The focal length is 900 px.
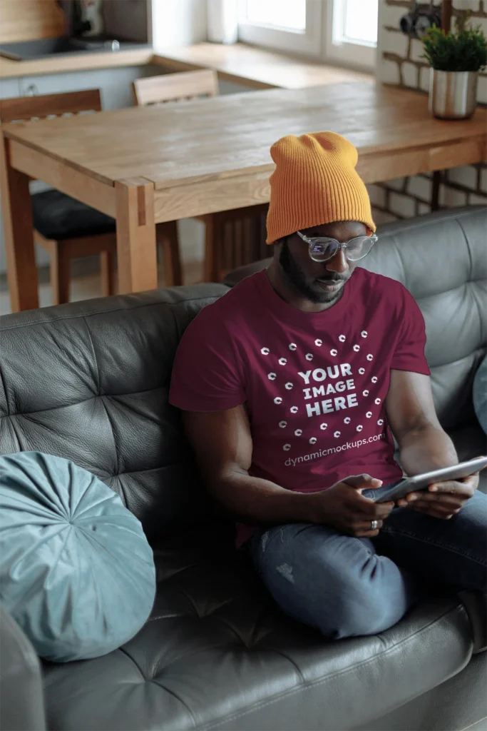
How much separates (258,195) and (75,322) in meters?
0.84

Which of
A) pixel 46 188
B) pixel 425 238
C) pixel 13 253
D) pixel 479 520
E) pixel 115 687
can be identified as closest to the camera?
pixel 115 687

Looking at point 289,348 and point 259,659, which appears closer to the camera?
point 259,659

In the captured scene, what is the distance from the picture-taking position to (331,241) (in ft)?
5.65

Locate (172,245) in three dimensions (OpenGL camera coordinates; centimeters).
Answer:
(-27, 46, -346)

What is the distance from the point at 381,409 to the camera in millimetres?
1891

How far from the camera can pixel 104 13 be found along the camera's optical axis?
4.71 metres

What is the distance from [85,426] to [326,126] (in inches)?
56.3

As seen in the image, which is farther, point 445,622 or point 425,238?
point 425,238

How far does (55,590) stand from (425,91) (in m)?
2.40

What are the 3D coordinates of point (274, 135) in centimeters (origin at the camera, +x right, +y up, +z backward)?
(9, 68, -269)

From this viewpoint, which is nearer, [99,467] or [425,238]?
[99,467]

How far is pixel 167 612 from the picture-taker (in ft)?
5.40

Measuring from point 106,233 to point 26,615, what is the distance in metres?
2.11

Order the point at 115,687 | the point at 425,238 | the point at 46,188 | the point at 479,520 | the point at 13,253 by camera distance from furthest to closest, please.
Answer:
1. the point at 46,188
2. the point at 13,253
3. the point at 425,238
4. the point at 479,520
5. the point at 115,687

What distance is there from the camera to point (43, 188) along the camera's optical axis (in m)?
4.24

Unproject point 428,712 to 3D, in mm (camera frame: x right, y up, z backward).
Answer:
(359, -672, -1750)

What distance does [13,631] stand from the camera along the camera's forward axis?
3.92 ft

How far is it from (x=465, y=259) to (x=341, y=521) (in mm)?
968

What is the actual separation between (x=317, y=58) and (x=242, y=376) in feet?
8.79

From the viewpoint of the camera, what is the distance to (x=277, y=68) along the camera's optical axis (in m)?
3.91

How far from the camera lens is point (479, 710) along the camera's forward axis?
1.83 metres

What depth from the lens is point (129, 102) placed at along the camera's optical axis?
14.2 feet
